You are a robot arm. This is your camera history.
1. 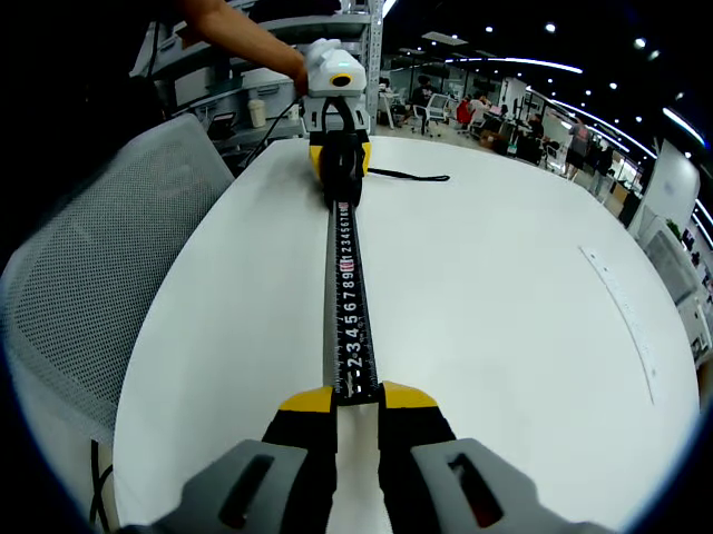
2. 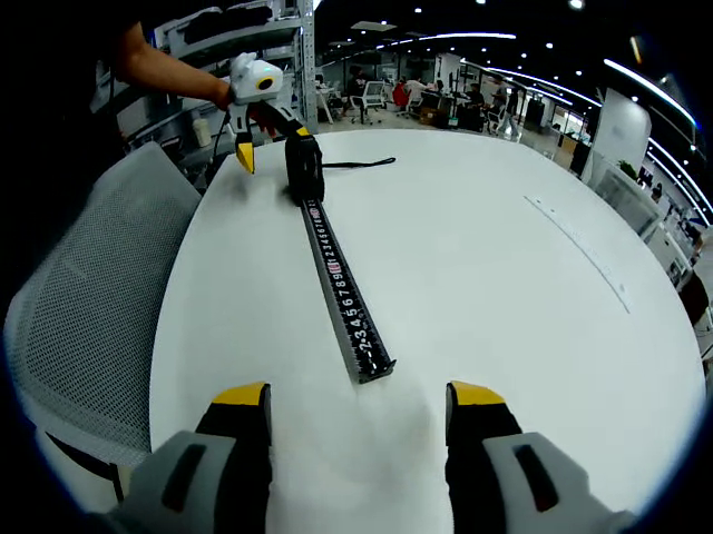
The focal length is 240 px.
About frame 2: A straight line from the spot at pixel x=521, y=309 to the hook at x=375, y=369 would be 16 cm long.
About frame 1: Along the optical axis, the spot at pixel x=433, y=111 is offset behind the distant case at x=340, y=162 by 324 cm.
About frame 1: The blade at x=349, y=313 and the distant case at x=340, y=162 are 18 cm apart.
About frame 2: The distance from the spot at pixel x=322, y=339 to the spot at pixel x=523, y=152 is 93 cm.
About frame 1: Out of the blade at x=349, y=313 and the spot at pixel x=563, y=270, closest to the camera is the blade at x=349, y=313.
